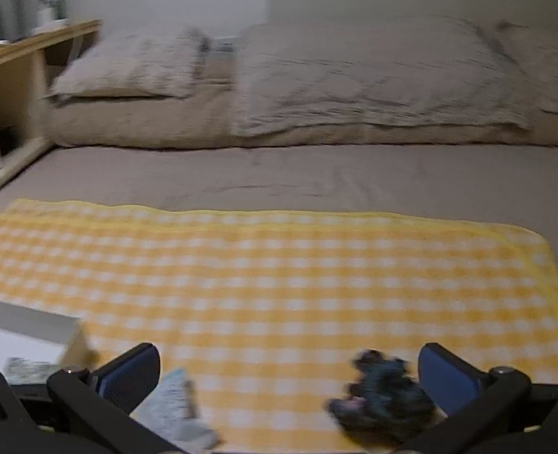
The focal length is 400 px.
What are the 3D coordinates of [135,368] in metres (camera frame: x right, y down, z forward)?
(-0.044, 0.042, 0.110)

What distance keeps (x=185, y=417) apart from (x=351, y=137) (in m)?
0.70

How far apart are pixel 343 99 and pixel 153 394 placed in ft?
2.38

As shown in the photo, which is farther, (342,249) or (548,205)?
(548,205)

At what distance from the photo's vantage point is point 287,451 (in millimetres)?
311

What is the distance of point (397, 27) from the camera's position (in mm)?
965

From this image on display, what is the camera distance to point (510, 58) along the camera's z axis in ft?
3.14

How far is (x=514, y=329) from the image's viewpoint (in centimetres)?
40.1

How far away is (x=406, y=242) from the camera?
555 mm

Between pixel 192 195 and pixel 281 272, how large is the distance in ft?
0.93

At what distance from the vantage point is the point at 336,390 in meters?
0.36

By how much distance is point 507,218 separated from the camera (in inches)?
23.17

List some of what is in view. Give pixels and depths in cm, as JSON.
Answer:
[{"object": "dark scrunchie", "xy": [378, 399], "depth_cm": 29.6}, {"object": "packet", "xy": [172, 403], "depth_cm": 33.7}]

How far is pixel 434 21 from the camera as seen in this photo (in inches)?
38.43

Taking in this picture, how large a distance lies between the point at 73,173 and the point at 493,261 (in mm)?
848

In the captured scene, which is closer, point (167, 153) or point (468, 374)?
point (468, 374)

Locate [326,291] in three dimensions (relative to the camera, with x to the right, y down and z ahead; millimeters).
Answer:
(58, 78, 485)
